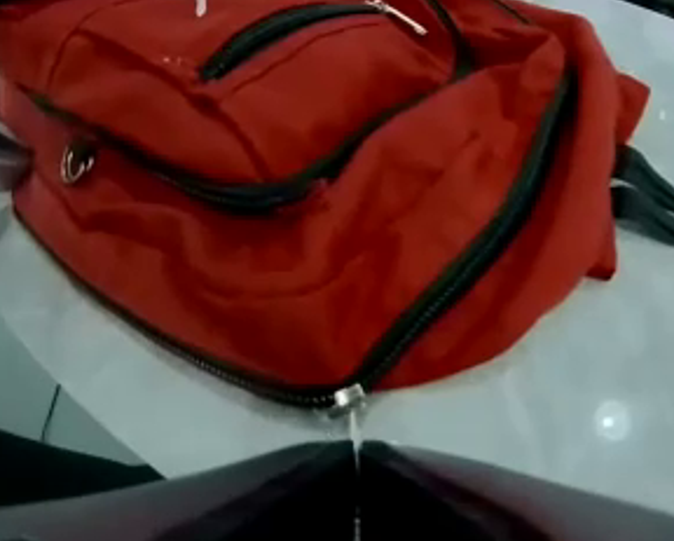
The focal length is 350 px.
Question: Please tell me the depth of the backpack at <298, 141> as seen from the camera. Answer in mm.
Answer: 144

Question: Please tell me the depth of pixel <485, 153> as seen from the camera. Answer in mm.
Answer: 146

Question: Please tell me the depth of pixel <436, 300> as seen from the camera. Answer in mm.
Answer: 122

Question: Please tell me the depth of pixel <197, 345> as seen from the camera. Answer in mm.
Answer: 132

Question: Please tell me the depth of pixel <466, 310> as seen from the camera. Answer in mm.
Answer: 124

